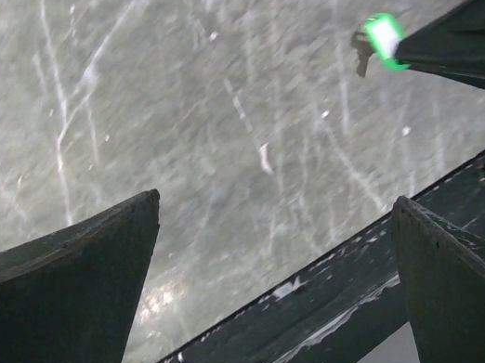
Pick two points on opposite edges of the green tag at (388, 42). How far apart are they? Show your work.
Actual size ≈ 2.2 cm
Opposite edges: (375, 50), (403, 34)
Size in pixels = √((403 - 375)² + (50 - 34)²) = 32 px
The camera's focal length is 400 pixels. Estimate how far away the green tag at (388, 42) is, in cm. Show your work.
Depth = focal length × actual size / size in pixels = 400 × 2.2 / 32 = 27.5 cm
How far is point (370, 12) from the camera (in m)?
0.47
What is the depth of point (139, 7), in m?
0.38
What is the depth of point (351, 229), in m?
0.45
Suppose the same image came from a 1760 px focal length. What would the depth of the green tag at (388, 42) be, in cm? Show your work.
Depth = focal length × actual size / size in pixels = 1760 × 2.2 / 32 = 121.0 cm
